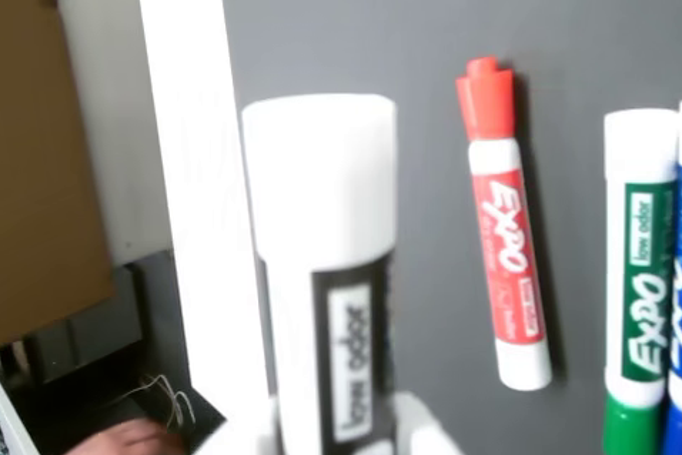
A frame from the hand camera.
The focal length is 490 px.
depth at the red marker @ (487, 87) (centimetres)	17
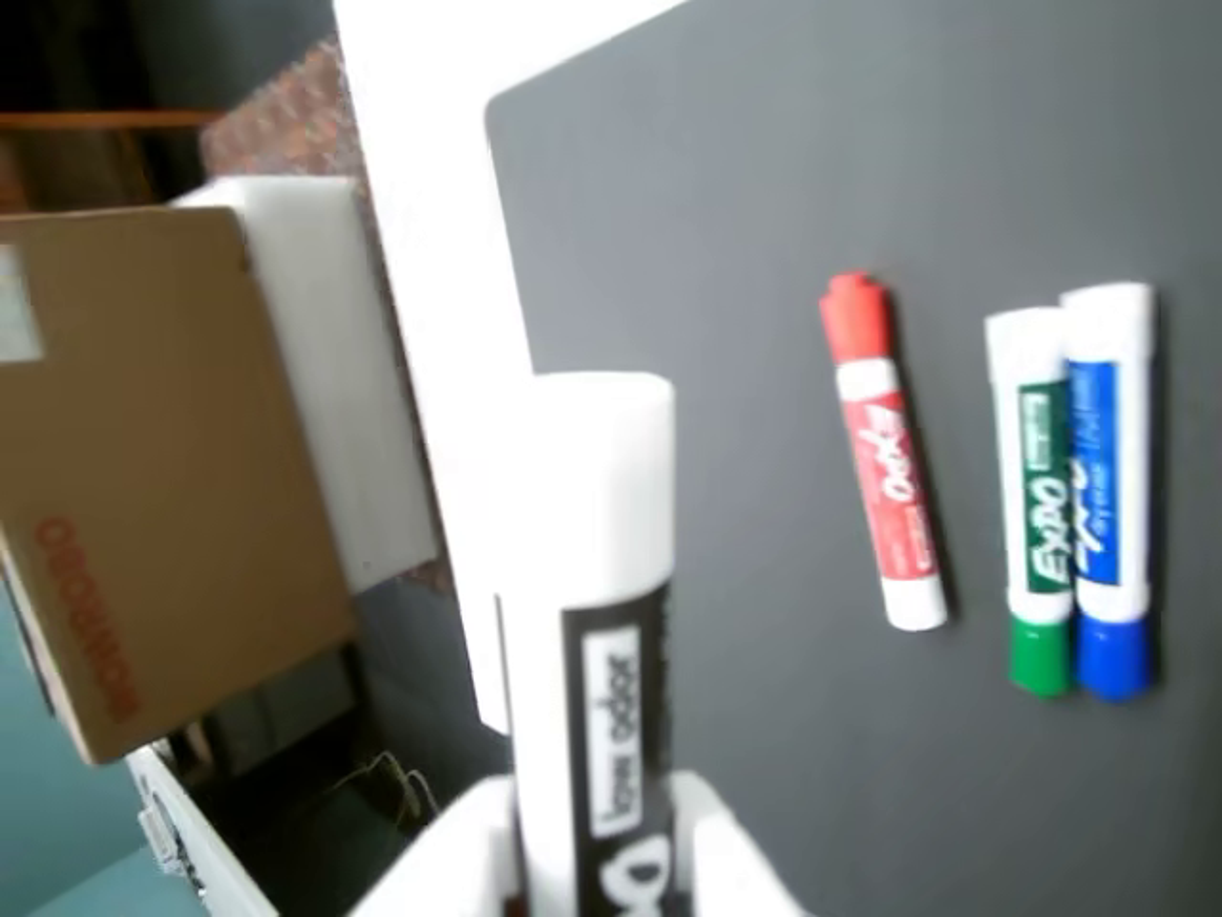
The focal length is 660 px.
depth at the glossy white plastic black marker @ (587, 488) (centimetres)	7
